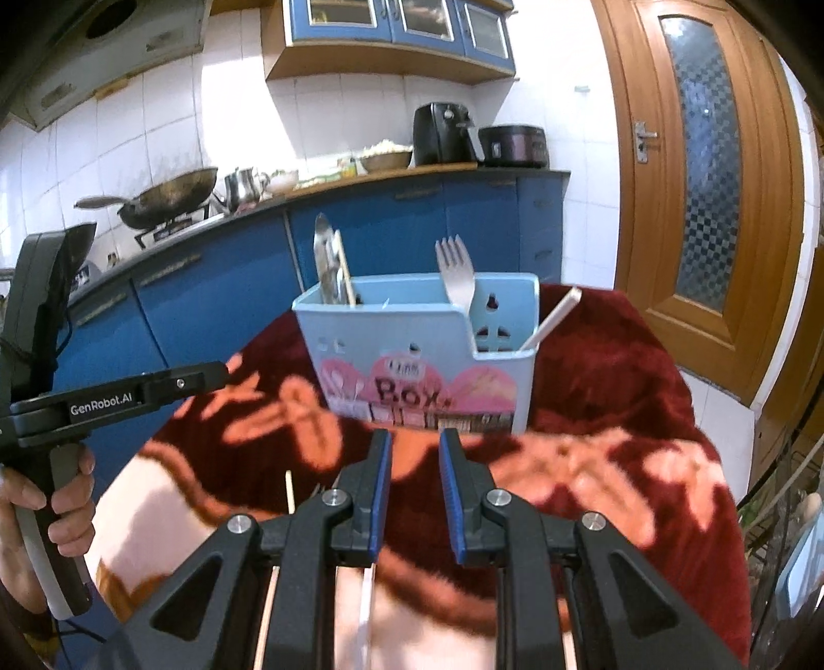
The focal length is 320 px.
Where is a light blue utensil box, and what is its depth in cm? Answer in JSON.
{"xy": [396, 359], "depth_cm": 23.0}
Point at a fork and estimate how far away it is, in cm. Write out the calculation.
Position in the image: (456, 268)
Edge pixels: (446, 239), (469, 309)
Size in pixels = sqrt((469 - 446)**2 + (309 - 239)**2) = 74 px
True size ~ 5.9 cm
Depth = focal length * true size / size in pixels = 320 * 5.9 / 74 = 25.5 cm
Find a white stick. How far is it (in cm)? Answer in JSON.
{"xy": [573, 296], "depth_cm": 16.3}
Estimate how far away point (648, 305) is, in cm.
112.0
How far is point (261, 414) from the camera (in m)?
0.294
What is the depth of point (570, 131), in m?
1.020
